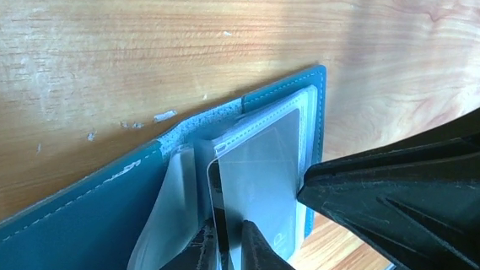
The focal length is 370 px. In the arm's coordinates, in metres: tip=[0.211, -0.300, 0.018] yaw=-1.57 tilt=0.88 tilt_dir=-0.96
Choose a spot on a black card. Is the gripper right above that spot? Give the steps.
Black card: pixel (219, 205)
Where the gripper would land: (228, 227)
Gap right in the picture: about -0.007 m
Gap up in the picture: about 0.013 m
Picture right, in the arm's axes = (cos(yaw), sin(yaw)) = (cos(-1.57), sin(-1.57)) = (0.001, -1.000)
Picture up, in the arm's axes = (-sin(yaw), cos(yaw)) = (1.000, 0.001)
Move = gap right * picture right + gap up * picture up = -0.007 * (0.001, -1.000) + 0.013 * (1.000, 0.001) = (0.013, 0.007) m
Target = tip + move = (0.211, -0.300) + (0.013, 0.007) = (0.224, -0.293) m
Distance to move = sqrt(0.013^2 + 0.007^2) = 0.015 m
Lined up (within 0.02 m)? 0.015 < 0.02, so yes
